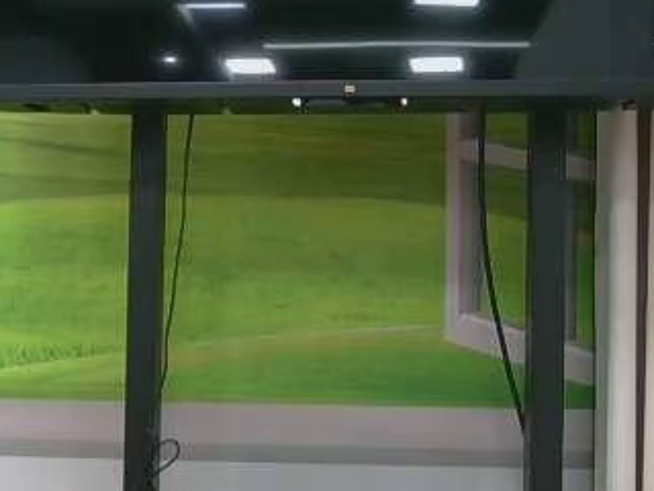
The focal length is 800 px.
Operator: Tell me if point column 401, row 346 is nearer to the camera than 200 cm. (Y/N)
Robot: Y
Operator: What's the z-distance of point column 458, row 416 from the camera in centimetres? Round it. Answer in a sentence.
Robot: I'd say 114 cm.
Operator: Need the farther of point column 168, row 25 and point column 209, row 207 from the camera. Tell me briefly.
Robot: Farther: point column 209, row 207
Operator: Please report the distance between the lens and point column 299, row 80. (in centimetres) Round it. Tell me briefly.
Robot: 94 cm, roughly.
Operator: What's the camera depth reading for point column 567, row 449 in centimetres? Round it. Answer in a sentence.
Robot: It's about 114 cm away.
